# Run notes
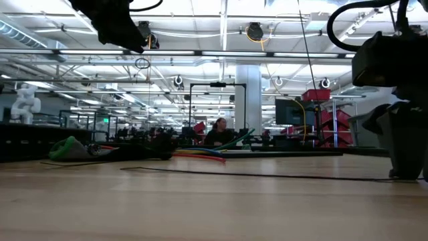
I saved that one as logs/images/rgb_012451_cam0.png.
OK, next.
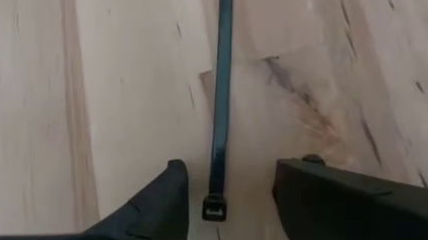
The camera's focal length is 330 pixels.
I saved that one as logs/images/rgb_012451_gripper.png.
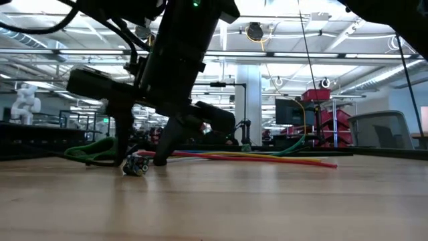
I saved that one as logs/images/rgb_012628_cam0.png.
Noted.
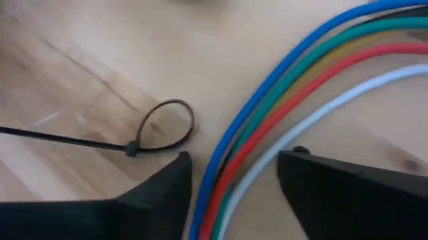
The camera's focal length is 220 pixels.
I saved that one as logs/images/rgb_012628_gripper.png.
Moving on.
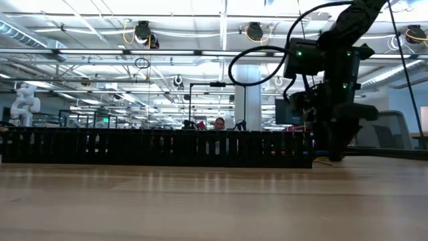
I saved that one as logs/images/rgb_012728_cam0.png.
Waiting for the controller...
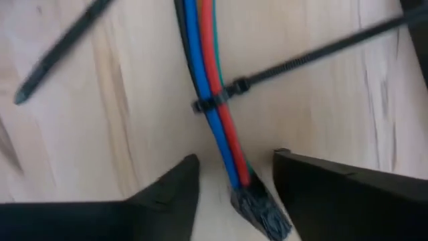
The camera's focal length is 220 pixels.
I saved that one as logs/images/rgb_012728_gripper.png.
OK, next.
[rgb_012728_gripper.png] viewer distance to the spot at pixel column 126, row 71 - 9.3 cm
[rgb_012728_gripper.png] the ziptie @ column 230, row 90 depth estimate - 9.6 cm
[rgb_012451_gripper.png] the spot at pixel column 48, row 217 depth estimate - 10.2 cm
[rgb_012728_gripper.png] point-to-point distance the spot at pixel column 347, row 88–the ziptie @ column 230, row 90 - 5.5 cm
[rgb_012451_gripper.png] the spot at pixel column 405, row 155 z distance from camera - 8.7 cm
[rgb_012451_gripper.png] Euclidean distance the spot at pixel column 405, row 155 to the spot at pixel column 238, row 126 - 4.4 cm
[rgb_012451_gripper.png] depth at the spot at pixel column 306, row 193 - 8.1 cm
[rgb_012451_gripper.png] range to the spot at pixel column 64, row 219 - 10.1 cm
